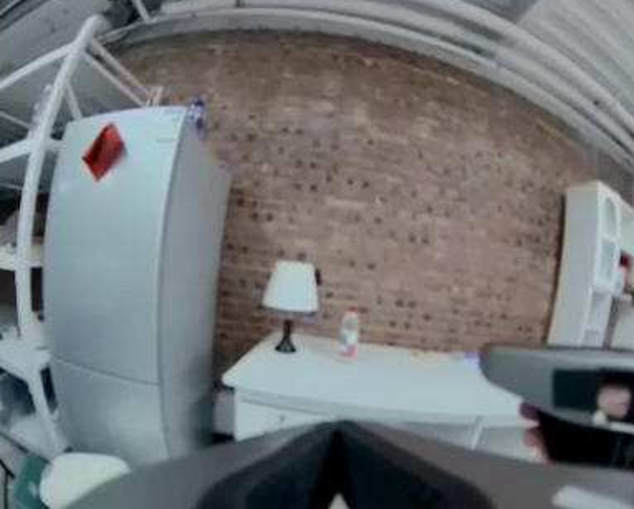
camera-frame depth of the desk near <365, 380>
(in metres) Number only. 0.763
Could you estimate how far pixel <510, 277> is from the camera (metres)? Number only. 1.292
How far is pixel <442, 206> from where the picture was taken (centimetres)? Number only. 129.4
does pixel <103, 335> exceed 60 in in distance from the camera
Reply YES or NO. NO
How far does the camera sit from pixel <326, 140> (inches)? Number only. 50.9
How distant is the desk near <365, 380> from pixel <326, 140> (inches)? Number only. 45.7
